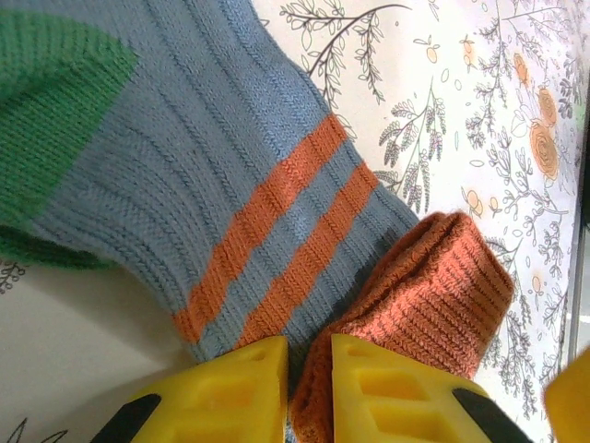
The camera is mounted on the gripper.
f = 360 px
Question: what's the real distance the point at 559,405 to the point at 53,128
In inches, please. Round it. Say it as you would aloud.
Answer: Five inches.

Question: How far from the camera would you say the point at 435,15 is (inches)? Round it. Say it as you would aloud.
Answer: Seven inches.

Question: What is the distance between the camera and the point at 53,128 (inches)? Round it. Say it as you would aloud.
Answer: Three inches.

